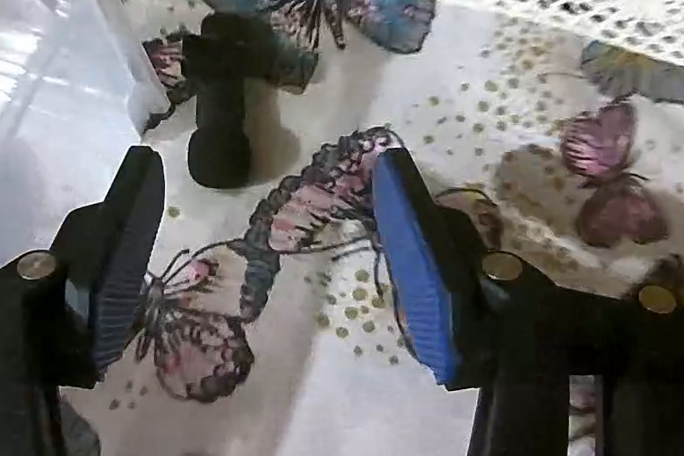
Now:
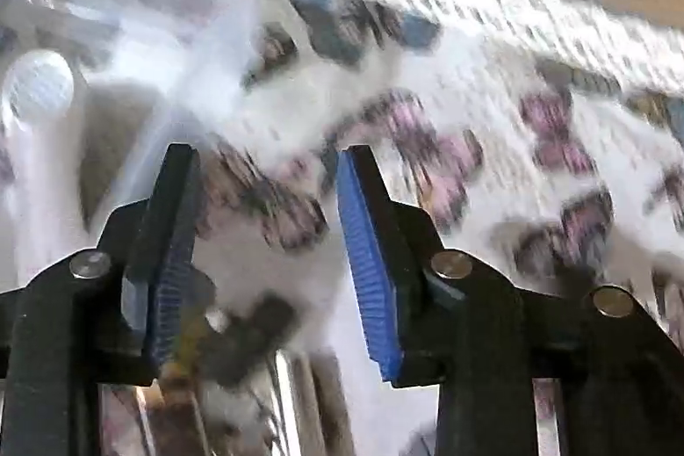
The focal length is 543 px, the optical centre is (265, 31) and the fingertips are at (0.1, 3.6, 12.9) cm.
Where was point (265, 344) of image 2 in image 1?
out of view
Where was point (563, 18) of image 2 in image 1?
out of view
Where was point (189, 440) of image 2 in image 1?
out of view
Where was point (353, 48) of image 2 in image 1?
[298, 55]
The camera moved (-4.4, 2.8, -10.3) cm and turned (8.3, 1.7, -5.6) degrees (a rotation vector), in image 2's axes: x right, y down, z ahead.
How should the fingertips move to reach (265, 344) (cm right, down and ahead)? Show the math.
In image 1: out of view, so can't triangulate
Depth by eye ≈ 18.7 cm
Right of the camera ≈ 0.0 cm
Down from the camera ≈ 12.3 cm
Offset = (right, down, depth) − fingertips = (0.0, 12.3, 18.7) − (0.1, 3.6, 12.9) = (-0.1, 8.7, 5.8) cm
Between the fingers? no
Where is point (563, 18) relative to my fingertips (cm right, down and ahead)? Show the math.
In image 1: out of view, so can't triangulate
Depth by eye ≈ 27.6 cm
Right of the camera ≈ 17.0 cm
Down from the camera ≈ -0.7 cm
Offset = (right, down, depth) − fingertips = (17.0, -0.7, 27.6) − (0.1, 3.6, 12.9) = (16.9, -4.3, 14.7) cm
Between the fingers? no
